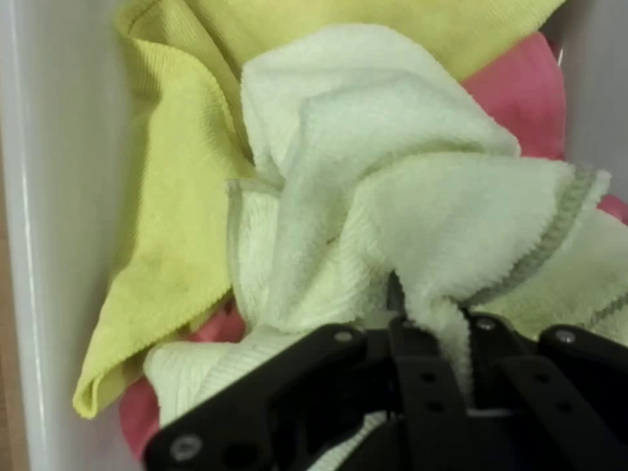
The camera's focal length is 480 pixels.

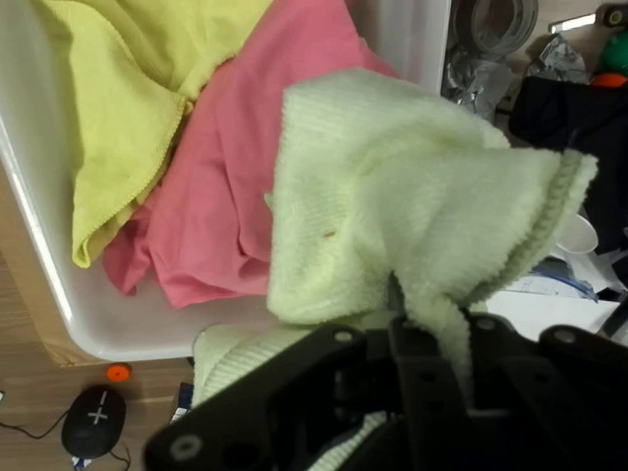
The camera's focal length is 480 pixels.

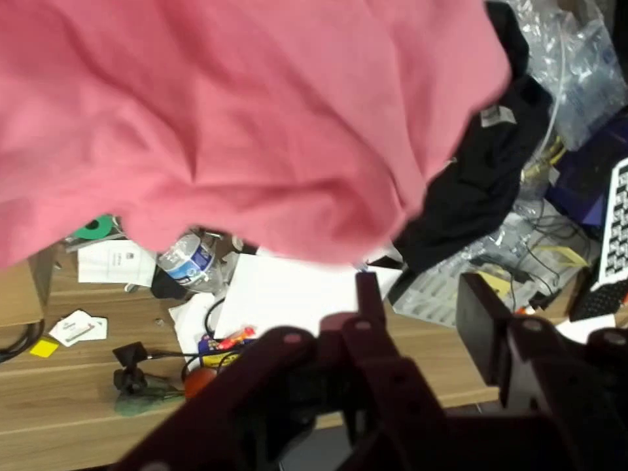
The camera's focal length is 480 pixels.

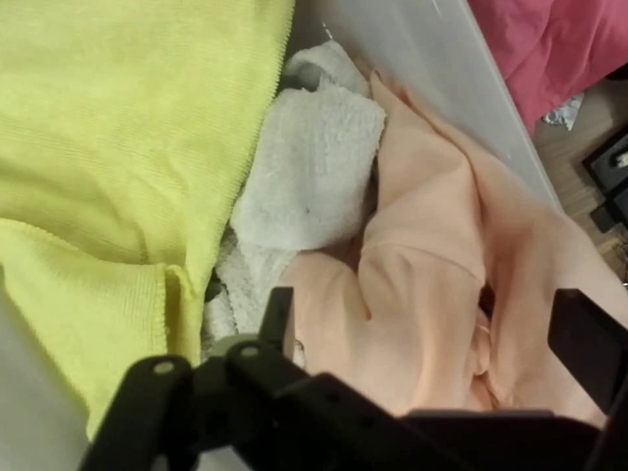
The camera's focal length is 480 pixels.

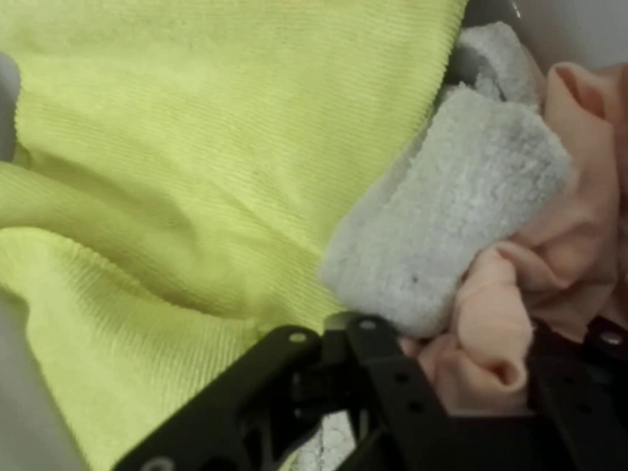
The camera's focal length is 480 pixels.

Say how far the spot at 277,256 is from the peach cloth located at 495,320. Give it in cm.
7.8
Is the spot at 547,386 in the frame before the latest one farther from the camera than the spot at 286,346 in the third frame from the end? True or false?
true
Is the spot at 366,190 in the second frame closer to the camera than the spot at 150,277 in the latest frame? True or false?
true
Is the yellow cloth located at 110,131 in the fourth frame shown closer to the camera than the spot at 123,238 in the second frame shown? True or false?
true
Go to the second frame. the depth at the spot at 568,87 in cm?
61.2
